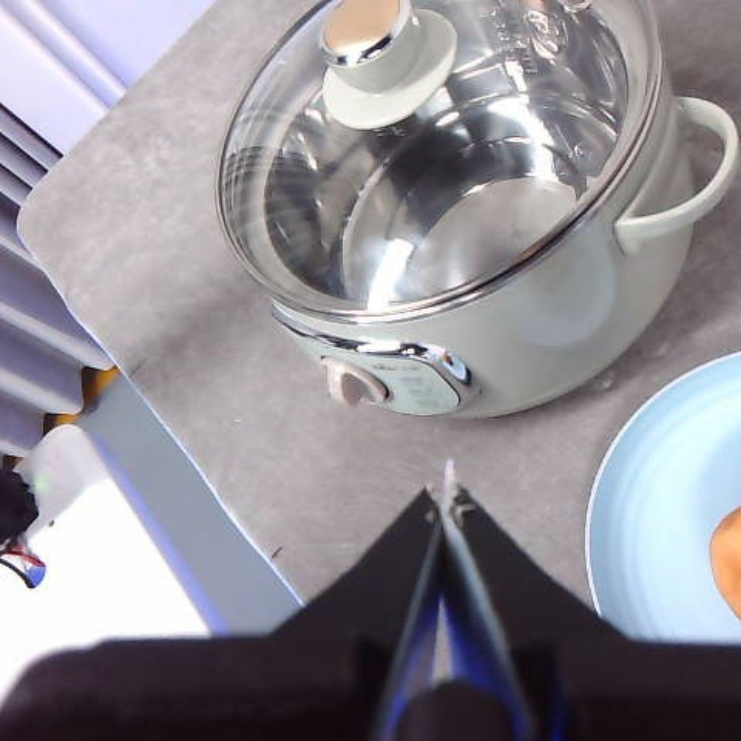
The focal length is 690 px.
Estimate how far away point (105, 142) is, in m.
0.725
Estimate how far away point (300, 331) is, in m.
0.359
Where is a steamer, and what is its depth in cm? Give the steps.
Position in the image: (554, 311)
Opposite edges: (216, 209), (710, 209)
Apparent size = 710 - 216 = 494 px
True size ~ 24.9 cm
Depth = focal length * true size / apparent size = 690 * 24.9 / 494 = 34.8 cm
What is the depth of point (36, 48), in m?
1.135
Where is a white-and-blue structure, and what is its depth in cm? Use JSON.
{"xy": [107, 510], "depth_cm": 53.8}
